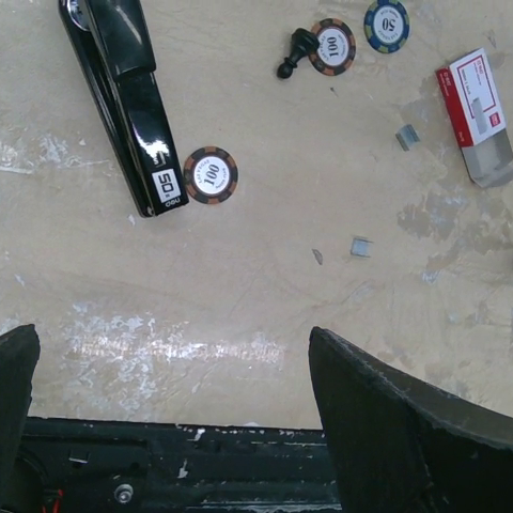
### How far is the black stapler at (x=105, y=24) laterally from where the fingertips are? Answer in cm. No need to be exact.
4 cm to the left

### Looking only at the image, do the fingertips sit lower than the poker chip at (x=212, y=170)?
yes

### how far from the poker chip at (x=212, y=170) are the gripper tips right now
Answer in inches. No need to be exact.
roughly 8 in

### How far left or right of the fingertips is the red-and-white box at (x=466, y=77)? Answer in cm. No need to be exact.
22 cm to the right

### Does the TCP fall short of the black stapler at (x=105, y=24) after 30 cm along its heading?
no

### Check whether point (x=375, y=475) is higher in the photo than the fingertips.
no

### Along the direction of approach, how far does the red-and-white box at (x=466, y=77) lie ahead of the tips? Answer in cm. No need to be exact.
roughly 26 cm

